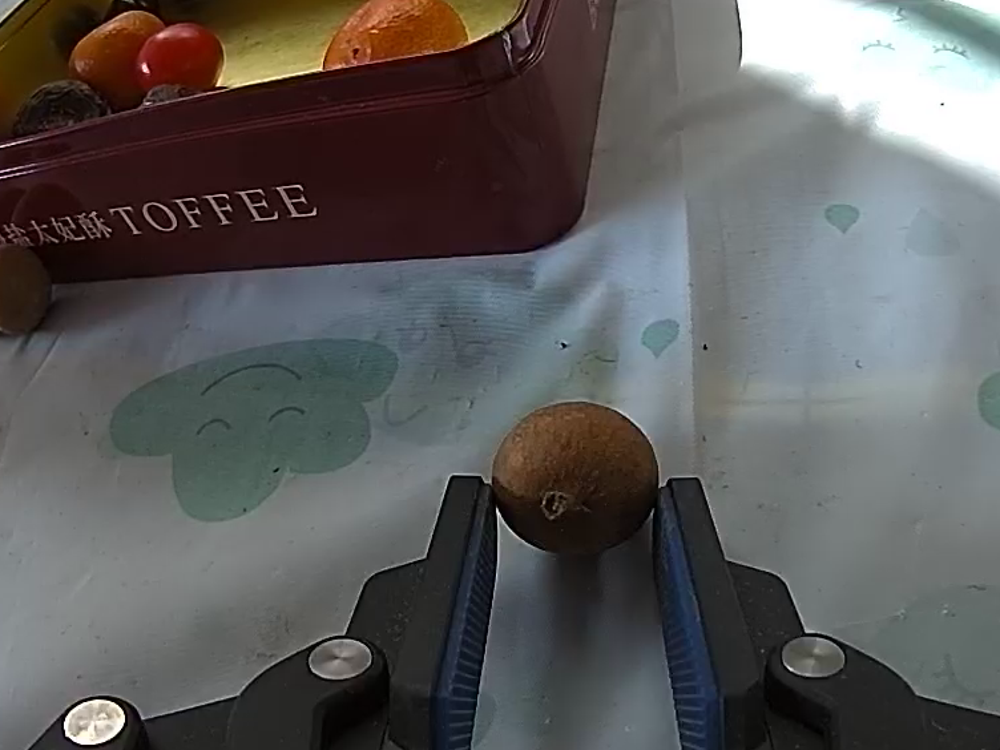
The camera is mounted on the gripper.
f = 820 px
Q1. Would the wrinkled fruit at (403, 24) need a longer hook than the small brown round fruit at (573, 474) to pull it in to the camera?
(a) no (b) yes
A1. (b)

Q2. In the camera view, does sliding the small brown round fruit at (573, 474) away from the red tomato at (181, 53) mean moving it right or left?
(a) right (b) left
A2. (a)

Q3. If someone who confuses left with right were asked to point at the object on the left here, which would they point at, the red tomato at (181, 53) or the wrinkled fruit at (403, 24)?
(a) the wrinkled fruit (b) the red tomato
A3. (a)

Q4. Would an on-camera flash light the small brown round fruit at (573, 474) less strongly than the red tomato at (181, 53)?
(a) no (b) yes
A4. (a)

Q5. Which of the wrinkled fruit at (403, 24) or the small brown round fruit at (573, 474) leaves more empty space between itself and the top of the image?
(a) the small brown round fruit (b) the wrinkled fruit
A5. (a)

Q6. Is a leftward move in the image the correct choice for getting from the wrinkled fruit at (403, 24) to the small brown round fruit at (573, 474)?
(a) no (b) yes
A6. (a)

